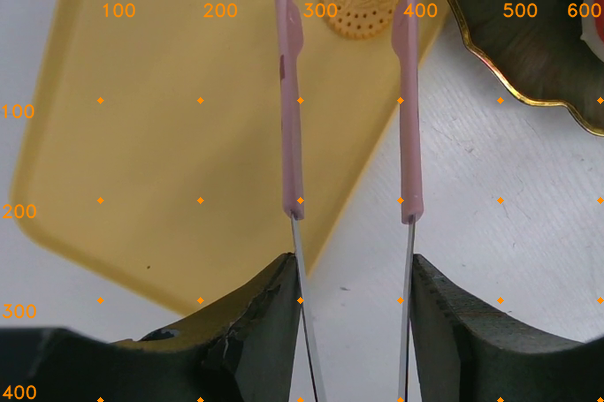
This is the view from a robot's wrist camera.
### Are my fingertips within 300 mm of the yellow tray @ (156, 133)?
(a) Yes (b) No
a

